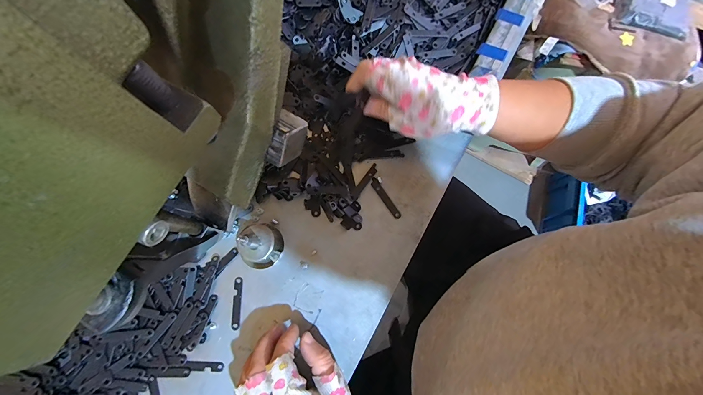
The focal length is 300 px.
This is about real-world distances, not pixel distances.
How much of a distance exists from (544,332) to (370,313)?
0.153 m

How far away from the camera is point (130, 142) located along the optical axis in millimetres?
79

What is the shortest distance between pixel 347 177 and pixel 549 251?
206 mm

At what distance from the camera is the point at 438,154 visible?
1.126 feet

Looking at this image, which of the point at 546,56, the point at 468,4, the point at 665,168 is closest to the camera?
the point at 665,168

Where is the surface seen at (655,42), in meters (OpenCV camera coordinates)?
(0.725, -0.370, 0.704)

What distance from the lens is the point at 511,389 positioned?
20.8 centimetres

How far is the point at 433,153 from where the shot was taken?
1.127 ft

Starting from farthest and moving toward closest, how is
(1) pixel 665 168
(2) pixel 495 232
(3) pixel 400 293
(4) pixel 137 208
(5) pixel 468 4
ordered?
(3) pixel 400 293 → (2) pixel 495 232 → (5) pixel 468 4 → (1) pixel 665 168 → (4) pixel 137 208

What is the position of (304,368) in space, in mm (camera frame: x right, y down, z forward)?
(-40, 148, 256)

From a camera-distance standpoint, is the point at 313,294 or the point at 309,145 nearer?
the point at 313,294

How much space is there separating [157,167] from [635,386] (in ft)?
0.820

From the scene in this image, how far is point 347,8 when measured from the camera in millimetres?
350

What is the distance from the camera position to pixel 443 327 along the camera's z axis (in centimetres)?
33.3

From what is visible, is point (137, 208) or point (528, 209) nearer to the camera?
point (137, 208)

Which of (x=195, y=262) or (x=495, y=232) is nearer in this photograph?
(x=195, y=262)

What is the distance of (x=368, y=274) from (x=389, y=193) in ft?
0.305

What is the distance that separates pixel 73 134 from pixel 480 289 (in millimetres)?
327

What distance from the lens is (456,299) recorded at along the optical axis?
33.6 centimetres

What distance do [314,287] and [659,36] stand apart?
0.999 meters

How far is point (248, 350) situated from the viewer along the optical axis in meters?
0.301

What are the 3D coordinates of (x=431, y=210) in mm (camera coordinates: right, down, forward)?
(89, 14, 330)

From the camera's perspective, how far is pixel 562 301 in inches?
8.93
